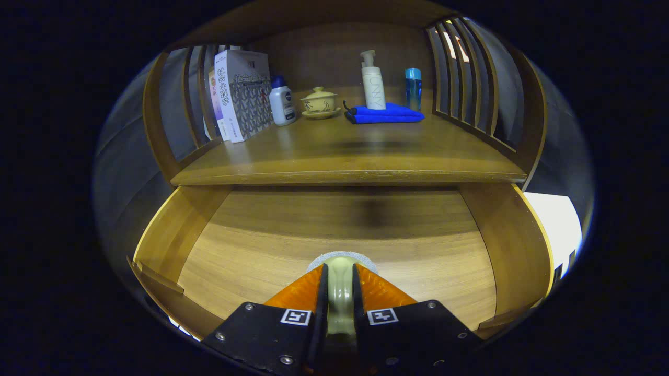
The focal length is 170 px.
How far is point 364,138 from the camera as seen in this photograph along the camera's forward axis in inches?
8.12

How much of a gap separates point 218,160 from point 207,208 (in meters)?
0.128

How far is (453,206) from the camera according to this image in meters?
0.241

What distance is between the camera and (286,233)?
0.238 meters

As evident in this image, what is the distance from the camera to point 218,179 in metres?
0.169

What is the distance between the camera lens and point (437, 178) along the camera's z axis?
13.3 cm

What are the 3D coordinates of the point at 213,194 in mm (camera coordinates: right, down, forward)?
(-255, -1, 283)

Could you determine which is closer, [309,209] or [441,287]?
[441,287]

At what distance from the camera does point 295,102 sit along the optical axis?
0.391 metres

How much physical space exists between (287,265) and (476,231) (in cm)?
27.9

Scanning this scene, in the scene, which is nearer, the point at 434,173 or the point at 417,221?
the point at 434,173

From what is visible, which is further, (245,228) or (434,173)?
(245,228)

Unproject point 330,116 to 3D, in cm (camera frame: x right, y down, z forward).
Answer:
(-1.6, -18.9, 32.3)

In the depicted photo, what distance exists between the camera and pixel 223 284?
0.163 meters

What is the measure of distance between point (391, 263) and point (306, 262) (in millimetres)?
104

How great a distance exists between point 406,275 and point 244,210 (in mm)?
289

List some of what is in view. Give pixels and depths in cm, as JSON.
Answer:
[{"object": "blue cloth", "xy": [385, 114], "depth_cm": 26.0}]

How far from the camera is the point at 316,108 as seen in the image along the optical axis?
302mm
